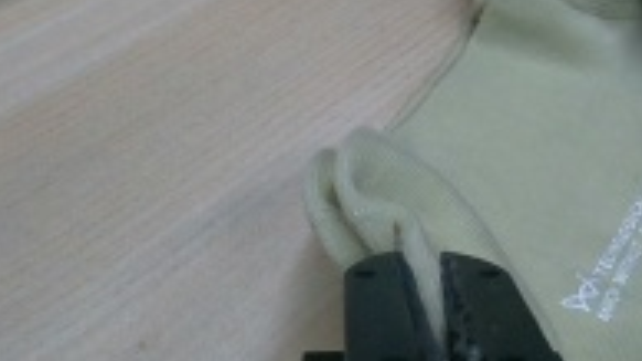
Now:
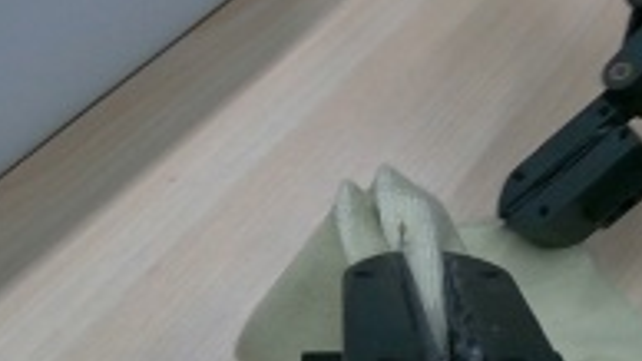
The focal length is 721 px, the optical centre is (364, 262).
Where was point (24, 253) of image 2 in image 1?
out of view
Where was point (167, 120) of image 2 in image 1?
out of view
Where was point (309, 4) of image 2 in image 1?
out of view
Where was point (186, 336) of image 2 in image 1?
[305, 34]
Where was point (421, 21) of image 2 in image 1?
out of view
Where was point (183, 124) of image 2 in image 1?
out of view
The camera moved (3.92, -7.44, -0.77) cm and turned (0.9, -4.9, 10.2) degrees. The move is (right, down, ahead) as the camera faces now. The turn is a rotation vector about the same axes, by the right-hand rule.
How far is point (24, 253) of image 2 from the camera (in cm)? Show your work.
Match in image 1: out of view, so can't triangulate
Depth by eye ~ 20.6 cm
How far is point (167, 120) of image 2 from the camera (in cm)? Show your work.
Match in image 1: out of view, so can't triangulate
Depth by eye ~ 23.3 cm
